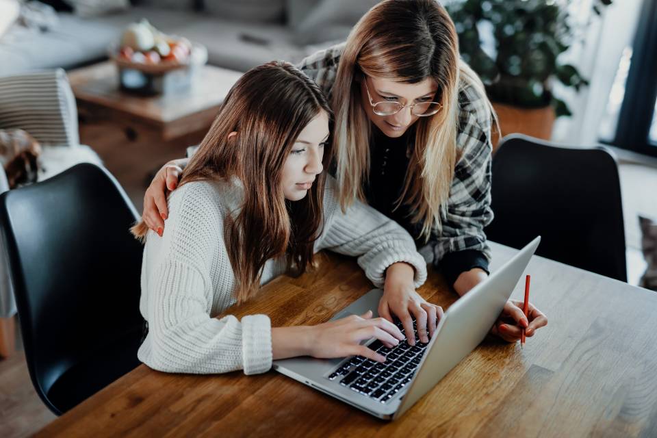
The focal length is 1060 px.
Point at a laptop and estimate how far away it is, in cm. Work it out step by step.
Position in the image: (404, 357)
Edges: (324, 392), (540, 240)
Apparent size = √((540 - 324)² + (392 - 240)²) = 264 px
Physical size ≈ 41.4 cm
Depth = focal length · physical size / apparent size = 1060 · 41.4 / 264 = 166.2 cm
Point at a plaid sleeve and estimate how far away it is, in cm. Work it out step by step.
Position in the image: (468, 183)
Edges: (461, 271), (473, 89)
Apparent size = √((473 - 461)² + (271 - 89)²) = 182 px
Physical size ≈ 35.4 cm
Depth = focal length · physical size / apparent size = 1060 · 35.4 / 182 = 206.2 cm
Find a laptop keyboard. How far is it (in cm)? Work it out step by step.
Position in the image: (382, 372)
Edges: (343, 385), (427, 344)
Apparent size = √((427 - 343)² + (385 - 344)²) = 93 px
Physical size ≈ 14.9 cm
Depth = focal length · physical size / apparent size = 1060 · 14.9 / 93 = 169.8 cm
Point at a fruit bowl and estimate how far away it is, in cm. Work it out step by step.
Position in the image: (157, 59)
Edges: (109, 58), (207, 56)
Apparent size = √((207 - 109)² + (58 - 56)²) = 98 px
Physical size ≈ 33.9 cm
Depth = focal length · physical size / apparent size = 1060 · 33.9 / 98 = 366.7 cm
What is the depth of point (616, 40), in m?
4.107
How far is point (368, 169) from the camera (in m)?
2.088
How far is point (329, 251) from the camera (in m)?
2.085
